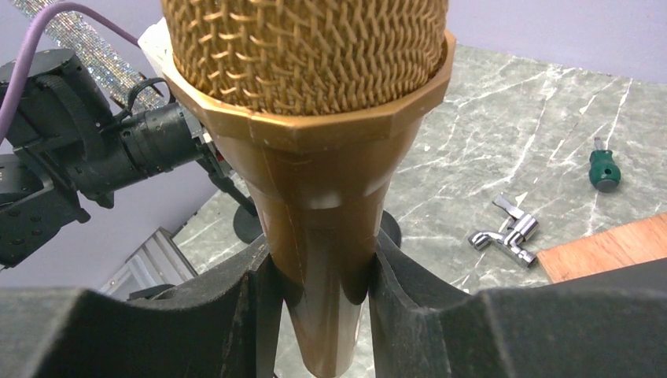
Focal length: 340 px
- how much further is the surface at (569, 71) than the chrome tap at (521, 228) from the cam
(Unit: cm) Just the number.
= 14.2
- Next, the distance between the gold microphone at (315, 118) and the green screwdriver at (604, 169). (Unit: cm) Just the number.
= 53.3
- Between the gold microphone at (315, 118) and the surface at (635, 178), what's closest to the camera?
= gold microphone at (315, 118)
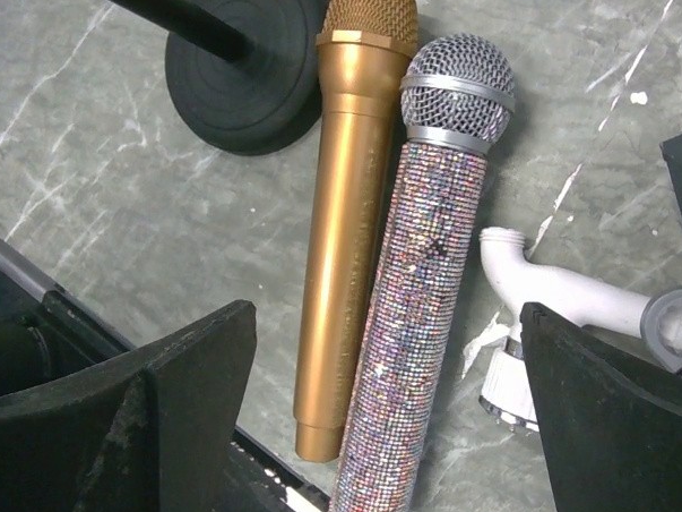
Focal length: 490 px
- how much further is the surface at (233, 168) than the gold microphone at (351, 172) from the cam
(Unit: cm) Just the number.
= 7.4
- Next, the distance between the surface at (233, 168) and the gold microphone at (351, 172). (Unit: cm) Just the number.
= 10.1
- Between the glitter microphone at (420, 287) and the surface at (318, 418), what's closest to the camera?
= glitter microphone at (420, 287)
